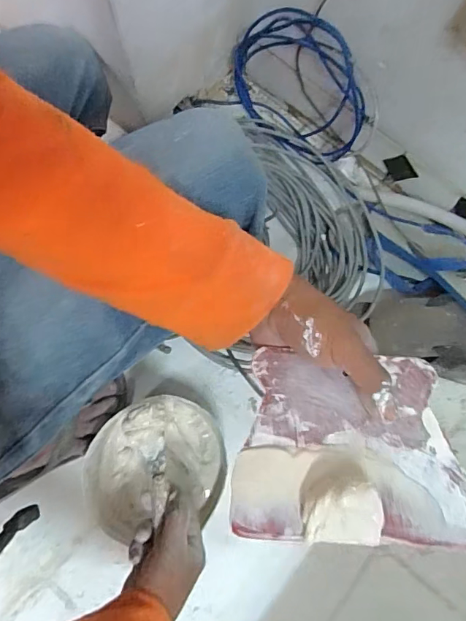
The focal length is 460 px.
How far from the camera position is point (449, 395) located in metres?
0.683

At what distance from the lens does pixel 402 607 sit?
63.4 cm

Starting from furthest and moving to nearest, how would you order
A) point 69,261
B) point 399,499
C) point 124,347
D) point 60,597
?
point 60,597 > point 124,347 > point 399,499 > point 69,261

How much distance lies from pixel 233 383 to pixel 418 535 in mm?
384

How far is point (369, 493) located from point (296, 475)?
46 mm

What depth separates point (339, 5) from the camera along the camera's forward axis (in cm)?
50.7

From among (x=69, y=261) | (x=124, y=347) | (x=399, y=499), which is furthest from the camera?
(x=124, y=347)

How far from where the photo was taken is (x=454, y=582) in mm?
627

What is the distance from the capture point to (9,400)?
1.109ft

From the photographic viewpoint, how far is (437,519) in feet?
1.027

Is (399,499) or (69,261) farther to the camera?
(399,499)

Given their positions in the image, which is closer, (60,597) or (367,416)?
(367,416)

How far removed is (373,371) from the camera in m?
0.320

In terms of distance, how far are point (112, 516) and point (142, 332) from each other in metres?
0.388

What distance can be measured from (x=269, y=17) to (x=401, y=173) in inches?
12.08

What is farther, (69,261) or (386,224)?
(386,224)

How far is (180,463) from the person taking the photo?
0.654 metres

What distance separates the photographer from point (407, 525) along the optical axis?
0.310 metres

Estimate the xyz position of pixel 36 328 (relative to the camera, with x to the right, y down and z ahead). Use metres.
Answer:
(-0.137, 0.011, 0.330)

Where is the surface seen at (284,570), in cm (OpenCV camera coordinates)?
(6.6, 32.4, 63.3)

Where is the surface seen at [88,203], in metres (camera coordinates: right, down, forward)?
(-0.084, -0.063, 0.261)

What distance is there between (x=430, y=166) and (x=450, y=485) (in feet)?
1.541

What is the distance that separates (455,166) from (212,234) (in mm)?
460
